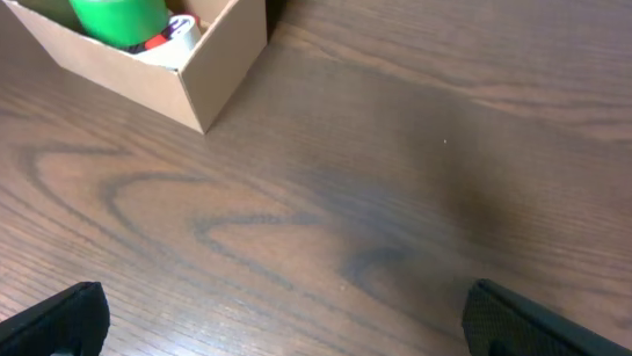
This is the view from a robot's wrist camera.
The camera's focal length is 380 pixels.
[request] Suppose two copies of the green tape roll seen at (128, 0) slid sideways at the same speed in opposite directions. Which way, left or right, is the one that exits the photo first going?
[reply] left
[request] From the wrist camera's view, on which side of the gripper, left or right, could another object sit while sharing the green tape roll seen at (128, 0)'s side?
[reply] left
